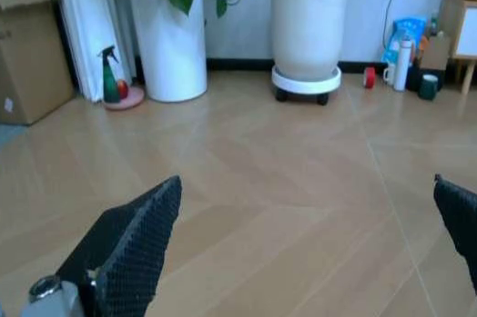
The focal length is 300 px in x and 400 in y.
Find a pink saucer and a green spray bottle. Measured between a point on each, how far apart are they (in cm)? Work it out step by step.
Pink saucer: at (136, 96), depth ≈ 165.9 cm
Green spray bottle: at (111, 96), depth ≈ 156.9 cm
Difference in the image plane ≈ 9.2 cm
Depth difference = 165.9 − 156.9 = 9.0 cm
Distance = √(difference in the image plane² + depth difference²) = √(9.2² + 9.0²) = 12.9 cm
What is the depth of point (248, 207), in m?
0.991
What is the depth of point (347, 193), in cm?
104.2
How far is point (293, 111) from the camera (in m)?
1.564
